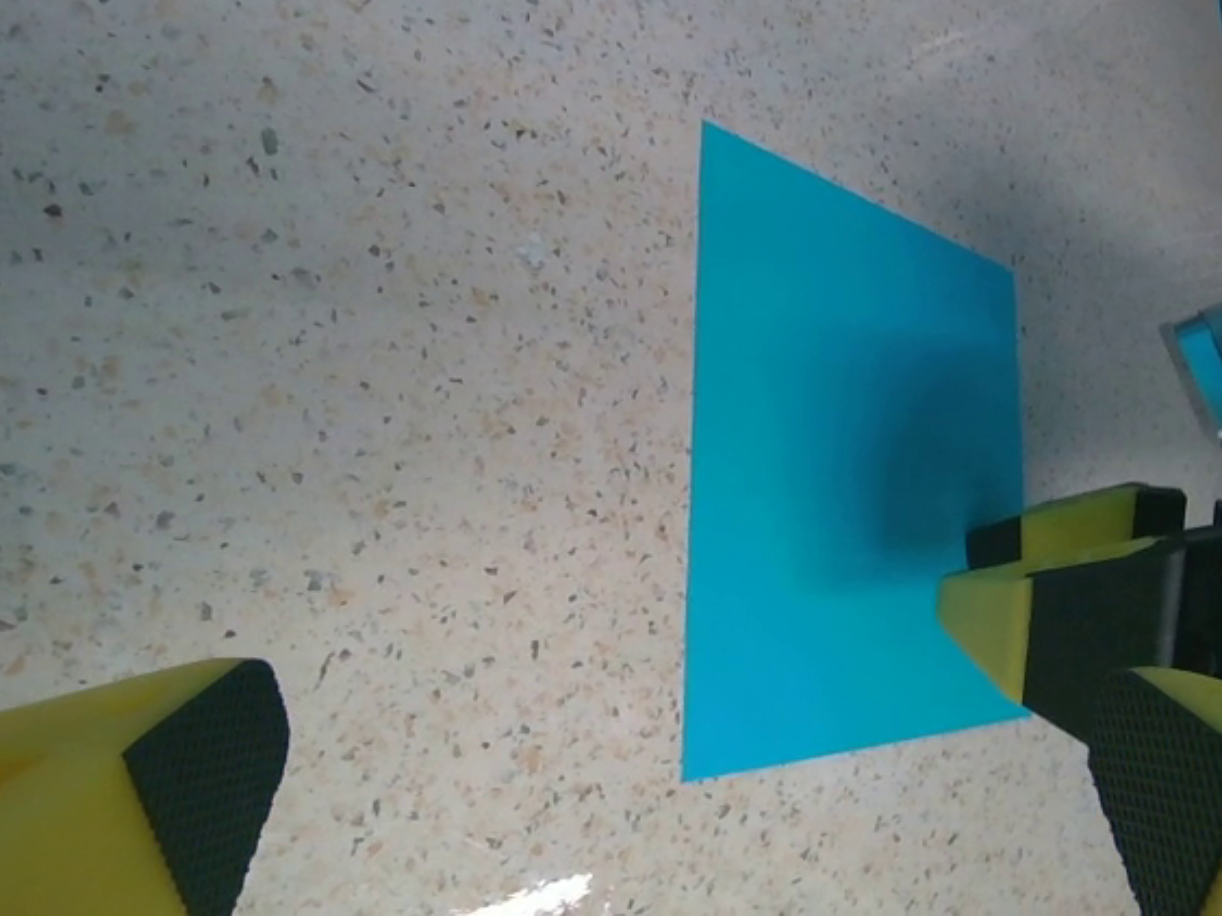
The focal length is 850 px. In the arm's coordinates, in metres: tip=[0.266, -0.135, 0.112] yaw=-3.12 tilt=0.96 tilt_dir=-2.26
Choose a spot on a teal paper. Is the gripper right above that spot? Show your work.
Teal paper: at (856, 339)
Going straight down, the gripper lands at: (338, 640)
Gap right in the image: about 0.171 m
Gap up in the image: about 0.092 m
Image right, in the arm's axes = (cos(yaw), sin(yaw)) = (cos(-3.12), sin(-3.12)) = (-1.000, -0.022)
Image up, in the arm's axes = (-sin(yaw), cos(yaw)) = (0.022, -1.000)
Move = gap right * image right + gap up * image up = 0.171 * (-1.000, -0.022) + 0.092 * (0.022, -1.000) = (-0.169, -0.096) m
New position = tip + move = (0.266, -0.135) + (-0.169, -0.096) = (0.097, -0.231) m
Length of the move = sqrt((-0.169)^2 + (-0.096)^2) = 0.194 m
Lined up (within 0.02 m)? 0.194 >= 0.02, so no
